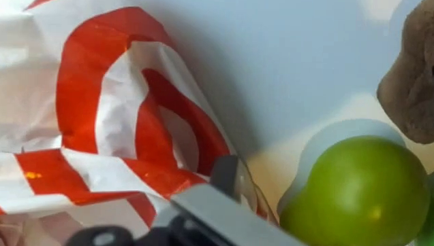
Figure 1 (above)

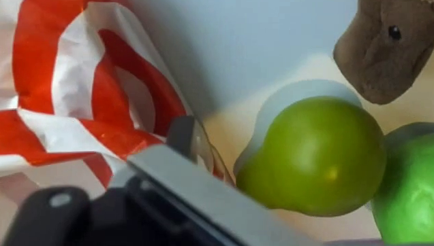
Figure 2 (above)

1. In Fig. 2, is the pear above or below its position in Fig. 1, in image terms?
Above
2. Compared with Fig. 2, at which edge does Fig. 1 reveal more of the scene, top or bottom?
Top
